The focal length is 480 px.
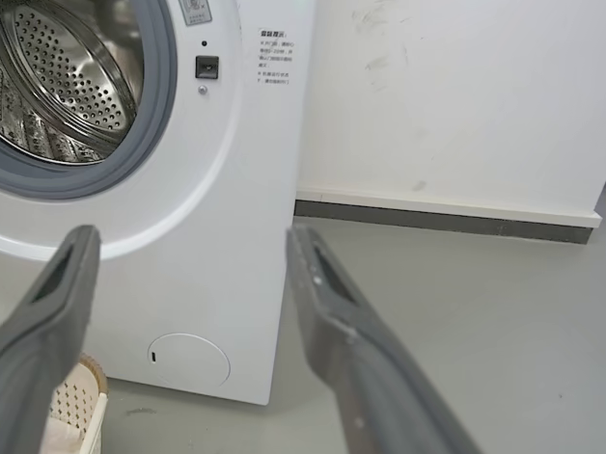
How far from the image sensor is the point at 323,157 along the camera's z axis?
1.109 metres

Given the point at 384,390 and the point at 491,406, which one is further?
the point at 491,406

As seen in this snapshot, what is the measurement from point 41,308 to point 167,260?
18.69 inches

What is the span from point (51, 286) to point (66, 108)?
0.886 m

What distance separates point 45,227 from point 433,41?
800 mm

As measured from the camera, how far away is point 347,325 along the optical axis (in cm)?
8.6

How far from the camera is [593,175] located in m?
1.131

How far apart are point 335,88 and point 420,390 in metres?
1.005

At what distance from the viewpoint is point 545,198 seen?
1156 millimetres

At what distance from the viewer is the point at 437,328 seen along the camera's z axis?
0.904m

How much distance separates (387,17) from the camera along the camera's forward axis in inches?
37.85

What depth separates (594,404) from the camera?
80.2 cm

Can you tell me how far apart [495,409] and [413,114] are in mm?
576

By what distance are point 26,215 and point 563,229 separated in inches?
43.77

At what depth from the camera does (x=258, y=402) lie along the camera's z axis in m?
0.665

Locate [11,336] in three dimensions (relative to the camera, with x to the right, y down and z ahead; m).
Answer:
(-0.049, 0.019, 0.072)

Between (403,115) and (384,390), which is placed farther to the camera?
(403,115)

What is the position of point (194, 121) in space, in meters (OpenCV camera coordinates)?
(-0.109, -0.107, 0.472)

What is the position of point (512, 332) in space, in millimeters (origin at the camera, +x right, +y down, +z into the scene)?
(350, 180, 924)

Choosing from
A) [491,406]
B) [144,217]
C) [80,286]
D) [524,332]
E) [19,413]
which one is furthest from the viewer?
[524,332]

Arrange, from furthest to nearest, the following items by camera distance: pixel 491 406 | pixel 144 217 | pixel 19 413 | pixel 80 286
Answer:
pixel 491 406
pixel 144 217
pixel 80 286
pixel 19 413

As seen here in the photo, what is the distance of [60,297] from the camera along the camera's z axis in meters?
0.082

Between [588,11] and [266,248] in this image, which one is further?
[588,11]
